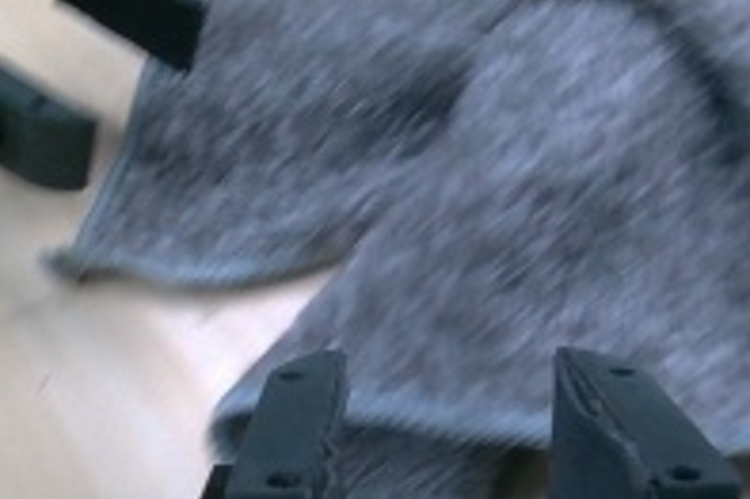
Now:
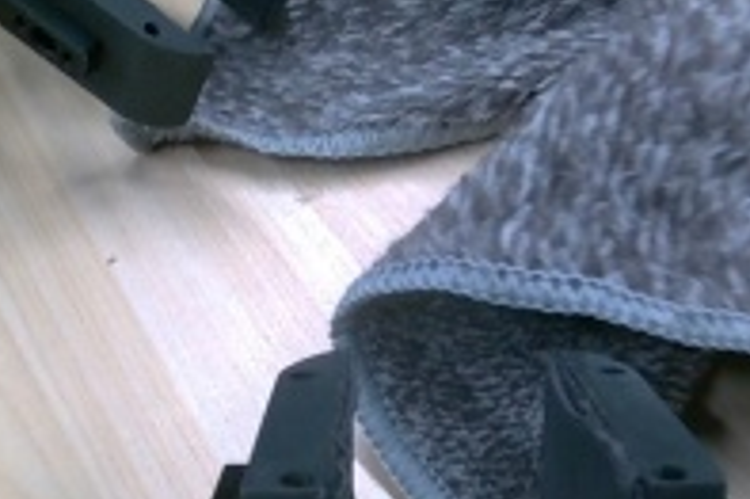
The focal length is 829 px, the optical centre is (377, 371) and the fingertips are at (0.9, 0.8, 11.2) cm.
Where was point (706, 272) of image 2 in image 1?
[494, 370]
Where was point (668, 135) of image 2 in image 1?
[457, 264]
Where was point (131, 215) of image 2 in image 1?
[61, 339]
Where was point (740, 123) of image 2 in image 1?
[516, 250]
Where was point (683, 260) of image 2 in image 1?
[473, 362]
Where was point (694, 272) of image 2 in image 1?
[483, 371]
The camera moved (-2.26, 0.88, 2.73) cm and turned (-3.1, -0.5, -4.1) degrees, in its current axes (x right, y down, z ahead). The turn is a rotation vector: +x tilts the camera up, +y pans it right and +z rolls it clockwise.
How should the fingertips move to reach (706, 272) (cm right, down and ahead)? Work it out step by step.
Same point in image 1: (494, 370)
Lens distortion: small
Without the rotation = (494, 370) rotated by (3.1, 0.5, 4.1) degrees = (503, 334)
Disparity in x = 503 - 706 = -203 px
Pixels from centre = 503 - 377 = 126 px
Depth = (focal length × move right - pixels from centre × move ahead) / disparity = (829 × (-2.26) - 126 × 2.73) / (-203) = (-1873.54 - 343.98) / (-203) = -2217.52 / (-203) = 10.9 cm
Right of the camera = (x - centre x) × depth / focal length = (706 - 377) × 10.9 / 829 = 4.3 cm
Down from the camera = (y - centre y) × depth / focal length = (272 - 371) × 10.9 / 829 = -1.3 cm
Offset = (right, down, depth) - fingertips = (4.3, -1.3, 10.9) - (0.9, 0.8, 11.2) = (3.4, -2.1, -0.3) cm
Is that point where the fingertips would close? no
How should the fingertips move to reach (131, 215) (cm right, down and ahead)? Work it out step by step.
Same point in image 1: (61, 339)
Lens distortion: small
Without the rotation = (61, 339) rotated by (3.1, 0.5, 4.1) degrees = (73, 272)
Disparity in x = 73 - 131 = -58 px
Pixels from centre = 73 - 377 = -304 px
Depth = (focal length × move right - pixels from centre × move ahead) / disparity = (829 × (-2.26) - (-304) × 2.73) / (-58) = (-1873.54 - (-829.92)) / (-58) = -1043.62 / (-58) = 18.0 cm
Right of the camera = (x - centre x) × depth / focal length = (131 - 377) × 18.0 / 829 = -5.3 cm
Down from the camera = (y - centre y) × depth / focal length = (215 - 371) × 18.0 / 829 = -3.4 cm
Offset = (right, down, depth) - fingertips = (-5.3, -3.4, 18.0) - (0.9, 0.8, 11.2) = (-6.2, -4.2, 6.8) cm
Is that point where the fingertips would close? no
